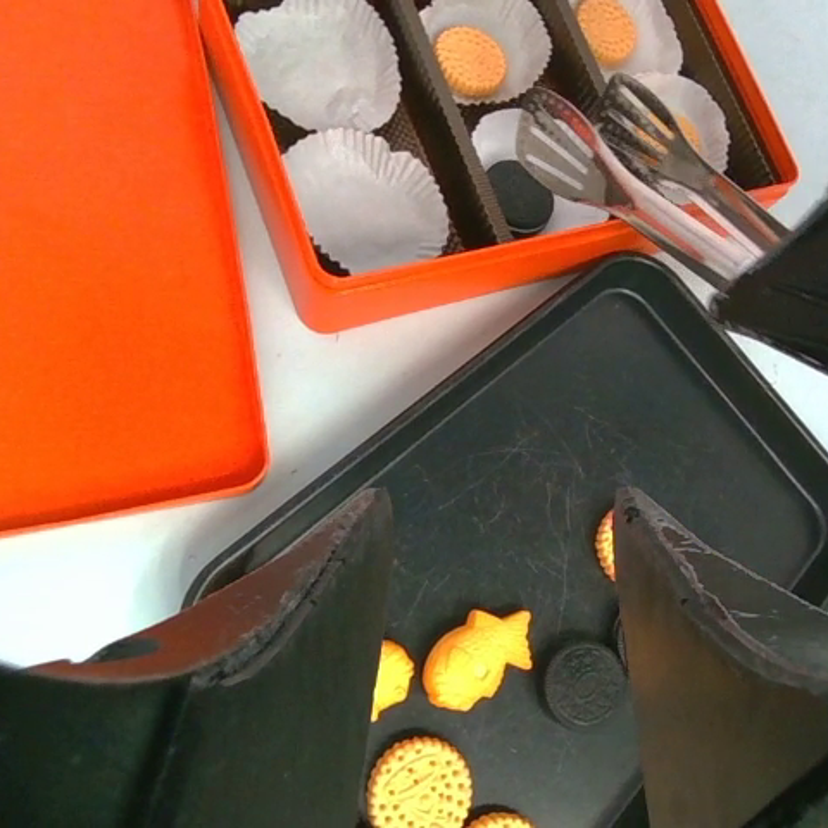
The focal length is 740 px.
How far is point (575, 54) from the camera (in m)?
0.455
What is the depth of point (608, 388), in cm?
44.2
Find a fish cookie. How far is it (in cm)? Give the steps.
Position in the image: (487, 646)
Edge pixels: (427, 693), (531, 618)
Apparent span = √((531 − 427)² + (693 − 618)²) = 128 px
Physical span ≈ 6.3 cm
Distance from the camera = focal length × physical span / apparent span = 740 × 6.3 / 128 = 36.4 cm
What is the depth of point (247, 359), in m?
0.369
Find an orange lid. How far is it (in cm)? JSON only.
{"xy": [14, 375], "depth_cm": 33.4}
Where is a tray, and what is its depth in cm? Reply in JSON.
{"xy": [614, 397], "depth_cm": 44.3}
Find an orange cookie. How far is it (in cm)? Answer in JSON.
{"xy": [466, 50], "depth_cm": 45.7}
